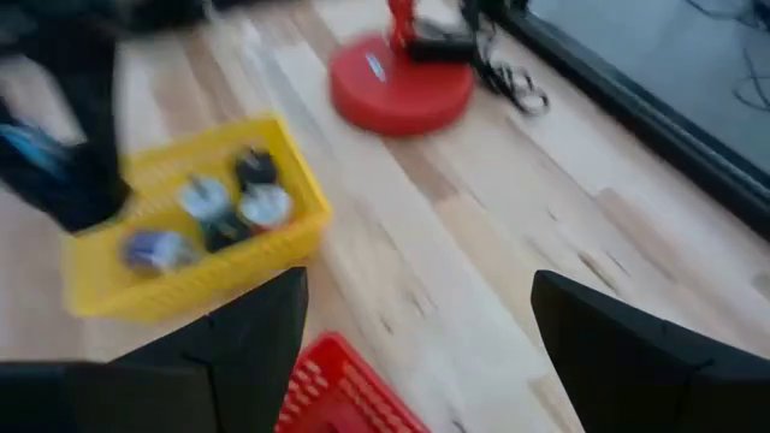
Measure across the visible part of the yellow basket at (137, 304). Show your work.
Actual size ≈ 11.6 cm
Edges: (163, 148), (213, 300)
Size in pixels = sqrt((213 - 163)^2 + (300 - 148)^2) = 160 px
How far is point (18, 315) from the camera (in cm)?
26.4
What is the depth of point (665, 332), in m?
0.07
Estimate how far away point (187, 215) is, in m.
0.31
